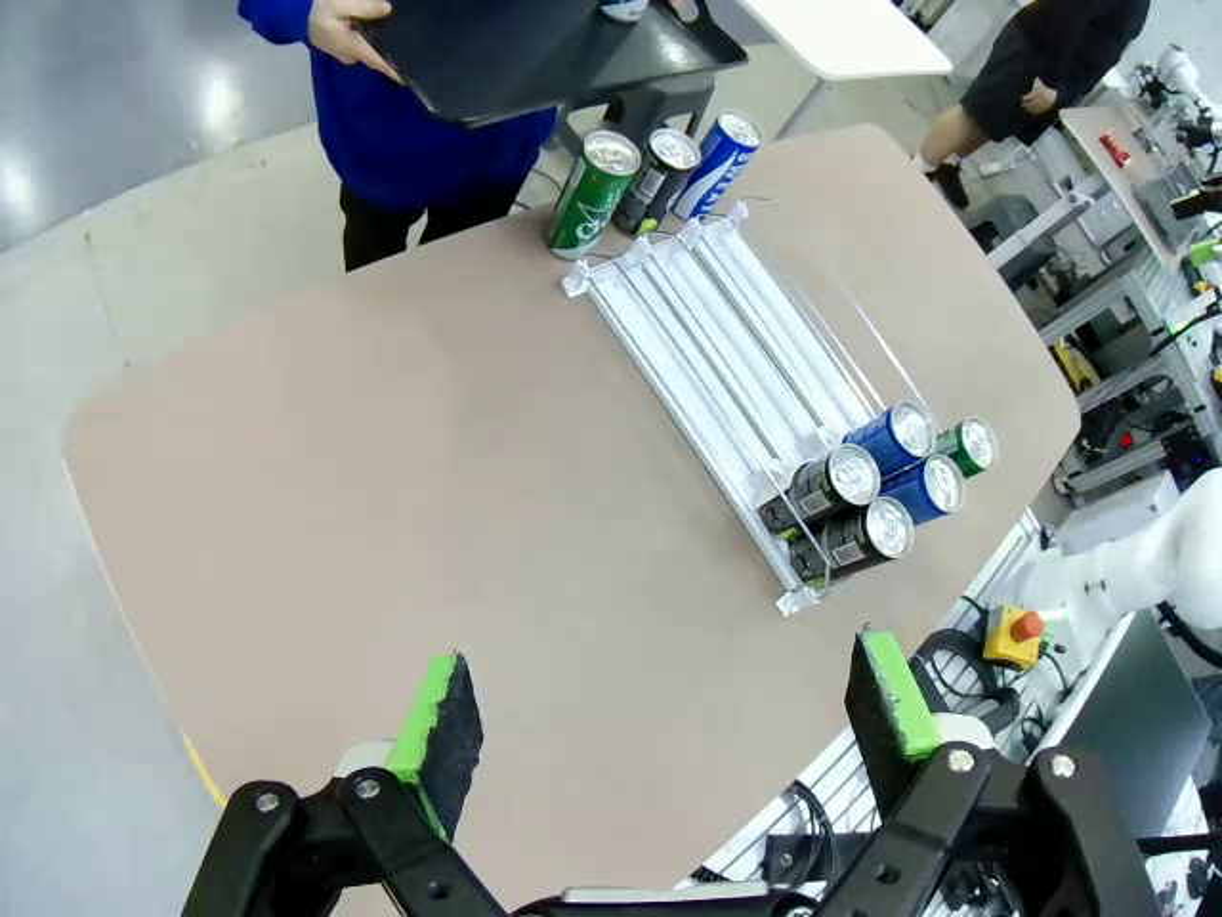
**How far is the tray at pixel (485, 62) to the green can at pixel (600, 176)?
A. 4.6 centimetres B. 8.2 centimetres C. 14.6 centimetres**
C. 14.6 centimetres

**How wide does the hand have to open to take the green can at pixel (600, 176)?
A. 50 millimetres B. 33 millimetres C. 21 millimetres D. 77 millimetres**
A. 50 millimetres

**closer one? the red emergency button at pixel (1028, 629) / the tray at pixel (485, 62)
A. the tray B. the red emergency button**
A. the tray

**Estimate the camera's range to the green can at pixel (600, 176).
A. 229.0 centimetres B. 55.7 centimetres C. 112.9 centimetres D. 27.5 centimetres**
B. 55.7 centimetres

